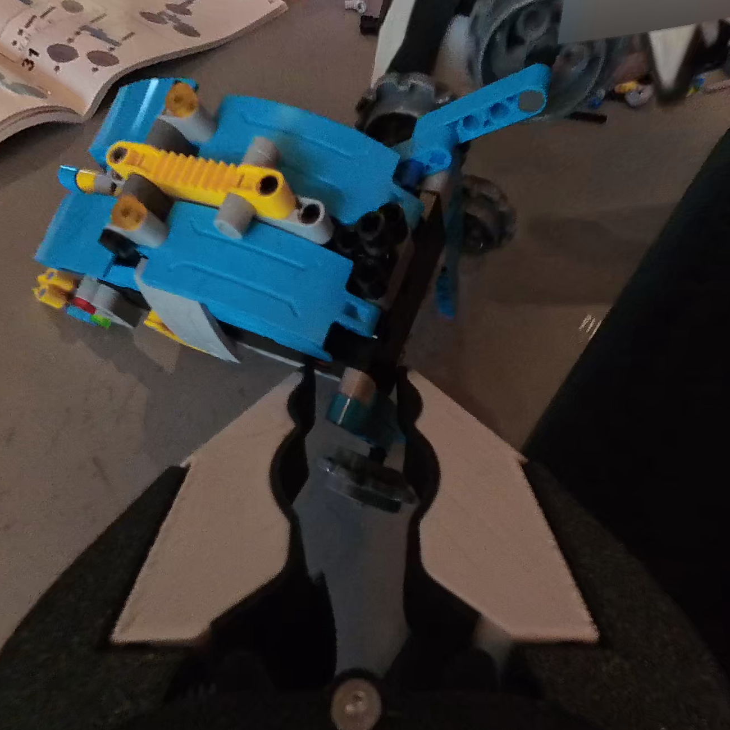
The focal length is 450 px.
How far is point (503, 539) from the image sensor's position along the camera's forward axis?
0.243 ft

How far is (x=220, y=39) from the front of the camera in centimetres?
32.2

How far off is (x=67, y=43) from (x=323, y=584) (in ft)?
1.063

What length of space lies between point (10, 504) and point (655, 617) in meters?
0.201

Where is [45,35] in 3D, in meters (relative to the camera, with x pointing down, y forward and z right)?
(-0.182, 0.277, -0.180)

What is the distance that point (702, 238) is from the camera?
29.0 centimetres

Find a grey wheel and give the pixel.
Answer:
(518, 31)

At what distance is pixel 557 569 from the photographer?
69 mm

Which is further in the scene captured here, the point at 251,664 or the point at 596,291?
the point at 596,291

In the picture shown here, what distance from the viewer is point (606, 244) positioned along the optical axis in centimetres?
29.8

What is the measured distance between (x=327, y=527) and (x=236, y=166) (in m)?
0.131

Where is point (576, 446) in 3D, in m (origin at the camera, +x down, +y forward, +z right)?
(0.038, 0.198, 0.094)

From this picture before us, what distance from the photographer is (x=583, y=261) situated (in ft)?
0.939

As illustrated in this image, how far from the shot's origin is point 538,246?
11.25 inches

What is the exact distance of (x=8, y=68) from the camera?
0.269 m

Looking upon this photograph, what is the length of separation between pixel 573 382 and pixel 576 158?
193mm

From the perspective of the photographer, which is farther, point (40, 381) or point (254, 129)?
point (40, 381)
